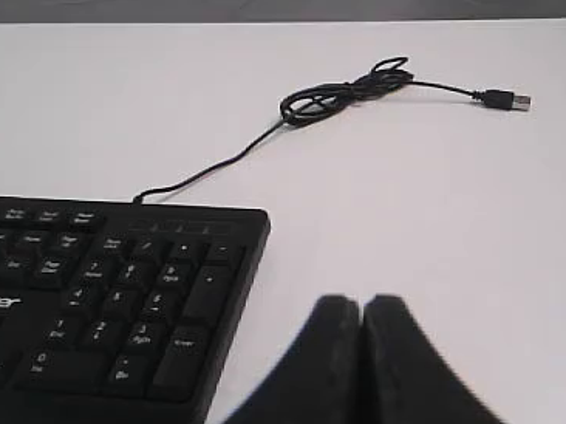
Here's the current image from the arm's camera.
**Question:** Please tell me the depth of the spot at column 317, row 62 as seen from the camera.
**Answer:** Roughly 56.3 cm from the viewpoint.

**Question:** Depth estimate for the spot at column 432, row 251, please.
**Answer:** It's about 37.8 cm away.

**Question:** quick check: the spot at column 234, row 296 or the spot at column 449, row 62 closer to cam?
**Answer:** Closer: the spot at column 234, row 296

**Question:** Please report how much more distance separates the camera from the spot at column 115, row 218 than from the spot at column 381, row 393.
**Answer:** 28.9 cm.

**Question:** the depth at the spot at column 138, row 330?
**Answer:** Its depth is about 31.8 cm.

